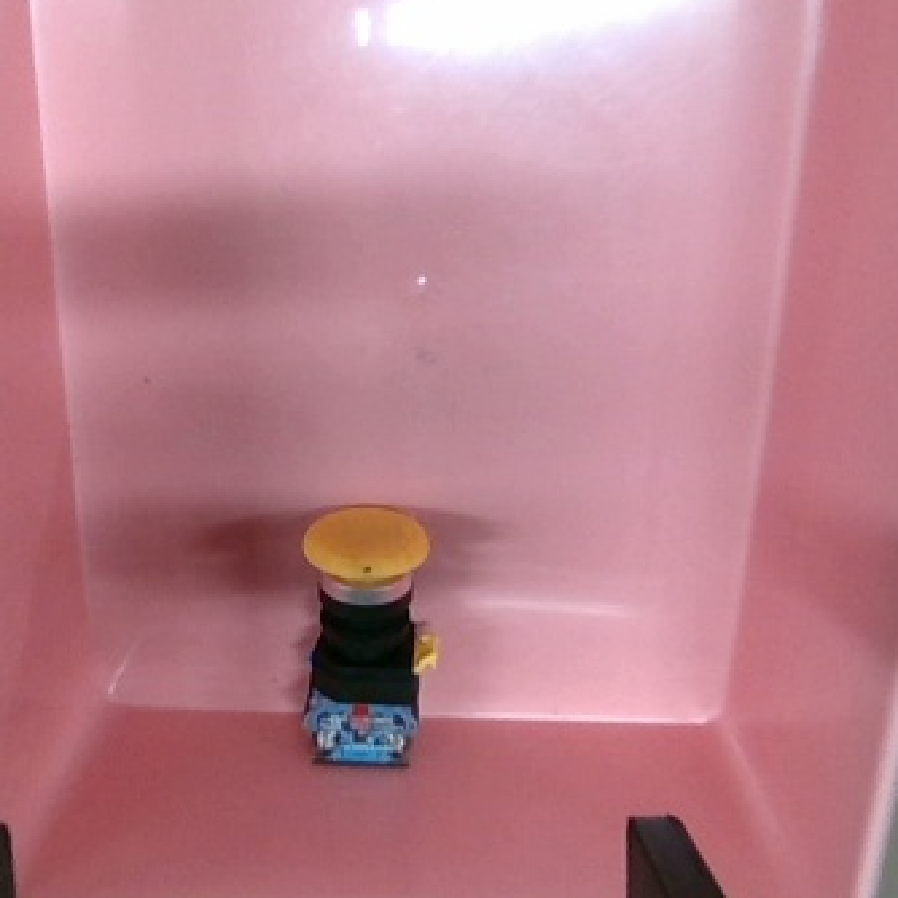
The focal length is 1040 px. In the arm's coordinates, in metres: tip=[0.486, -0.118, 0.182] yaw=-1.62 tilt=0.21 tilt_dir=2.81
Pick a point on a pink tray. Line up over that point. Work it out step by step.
Pink tray: pixel (525, 178)
Where the gripper would land: (385, 462)
Gap right in the image: about 0.042 m
Gap up in the image: about 0.090 m
Image right, in the arm's axes = (cos(yaw), sin(yaw)) = (cos(-1.62), sin(-1.62)) = (-0.049, -0.999)
Image up, in the arm's axes = (-sin(yaw), cos(yaw)) = (0.999, -0.049)
Move = gap right * image right + gap up * image up = 0.042 * (-0.049, -0.999) + 0.090 * (0.999, -0.049) = (0.088, -0.046) m
Goal = tip + move = (0.486, -0.118) + (0.088, -0.046) = (0.574, -0.164) m
Length of the move = sqrt(0.088^2 + (-0.046)^2) = 0.099 m
Lined up before moving (within 0.02 m)? 0.099 >= 0.02, so no
